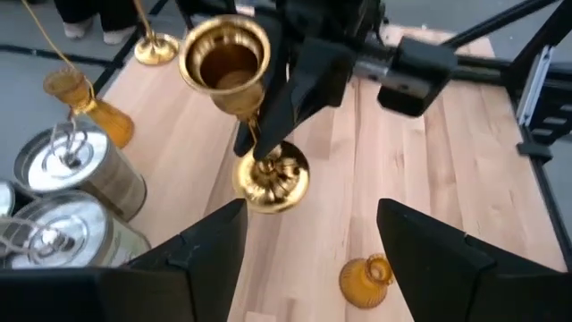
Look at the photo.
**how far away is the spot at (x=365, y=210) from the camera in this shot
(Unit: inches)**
Its depth is about 19.1 inches.

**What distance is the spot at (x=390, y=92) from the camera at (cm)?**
Maybe 20.4 centimeters.

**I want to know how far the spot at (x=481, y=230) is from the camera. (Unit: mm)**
It's about 472 millimeters away.

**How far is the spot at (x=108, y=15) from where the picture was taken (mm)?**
1875 millimeters or so.

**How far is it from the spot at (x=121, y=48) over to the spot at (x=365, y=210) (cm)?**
That's roughly 213.2 centimeters.

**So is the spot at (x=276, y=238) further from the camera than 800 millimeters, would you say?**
No.

